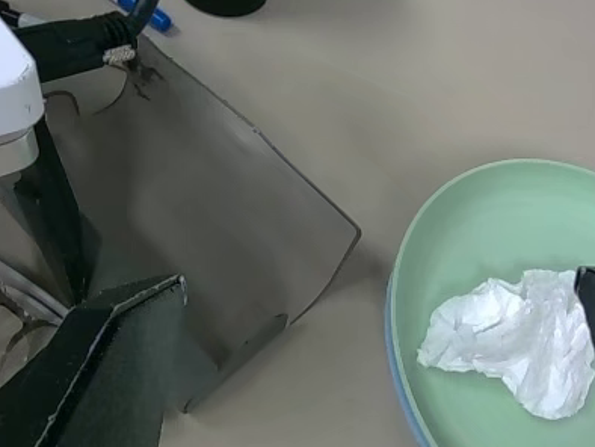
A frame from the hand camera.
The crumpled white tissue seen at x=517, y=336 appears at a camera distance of 27 centimeters.
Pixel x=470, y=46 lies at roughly 39 centimeters from the camera.
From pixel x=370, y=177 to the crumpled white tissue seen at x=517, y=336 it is 11 centimeters.
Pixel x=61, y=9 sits 33 centimeters from the camera.
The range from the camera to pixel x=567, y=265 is 30 centimeters.
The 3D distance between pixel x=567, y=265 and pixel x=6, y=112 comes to 27 centimeters.
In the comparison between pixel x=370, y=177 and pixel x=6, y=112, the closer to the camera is pixel x=6, y=112.
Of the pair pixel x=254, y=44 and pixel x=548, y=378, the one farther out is pixel x=254, y=44.
